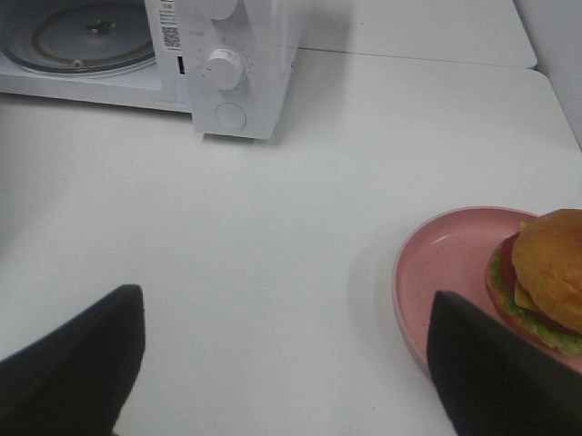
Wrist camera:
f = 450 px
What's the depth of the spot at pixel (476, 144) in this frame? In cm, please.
54.3 cm
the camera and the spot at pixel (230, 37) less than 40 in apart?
yes
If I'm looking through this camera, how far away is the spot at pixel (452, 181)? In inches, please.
19.7 in
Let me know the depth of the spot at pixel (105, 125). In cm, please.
57.2 cm
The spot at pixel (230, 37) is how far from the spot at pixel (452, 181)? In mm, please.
278 mm
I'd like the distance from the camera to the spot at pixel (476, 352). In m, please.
0.098 m
